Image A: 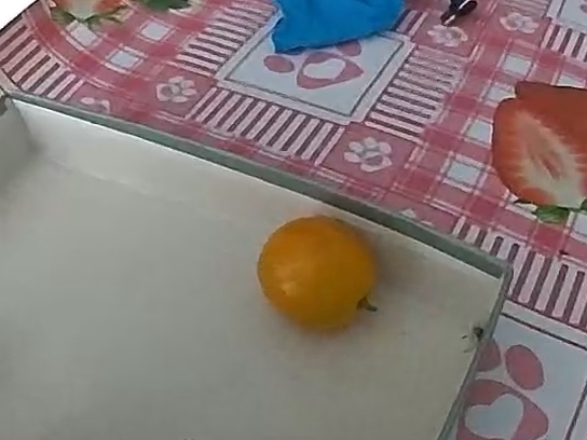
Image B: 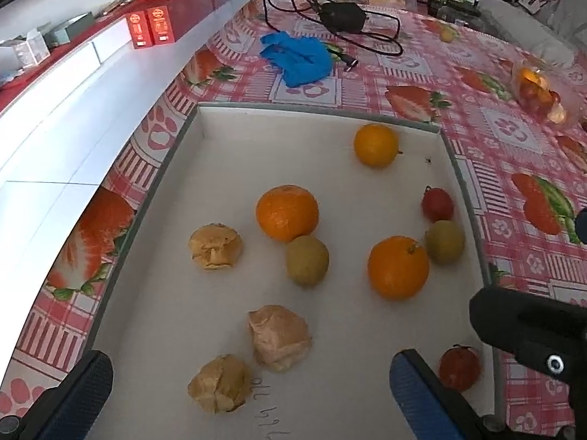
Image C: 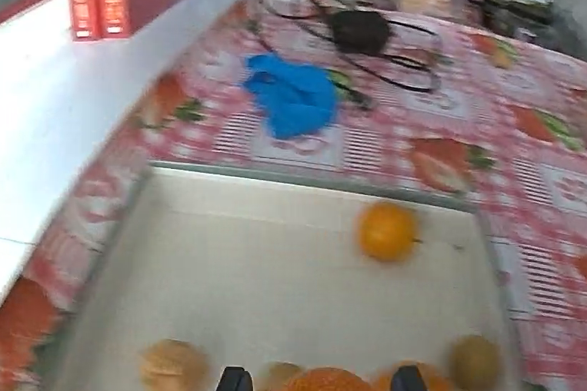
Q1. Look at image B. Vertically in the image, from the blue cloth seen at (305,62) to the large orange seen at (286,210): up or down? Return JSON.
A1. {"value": "down"}

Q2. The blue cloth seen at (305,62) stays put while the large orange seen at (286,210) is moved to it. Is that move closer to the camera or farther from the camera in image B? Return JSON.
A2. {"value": "farther"}

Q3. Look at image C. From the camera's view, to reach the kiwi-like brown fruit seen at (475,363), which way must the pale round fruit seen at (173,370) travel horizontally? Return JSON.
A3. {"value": "right"}

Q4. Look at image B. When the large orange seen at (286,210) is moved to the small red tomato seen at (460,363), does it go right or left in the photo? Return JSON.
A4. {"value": "right"}

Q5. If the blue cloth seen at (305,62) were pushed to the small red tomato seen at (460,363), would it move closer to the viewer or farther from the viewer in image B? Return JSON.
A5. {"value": "closer"}

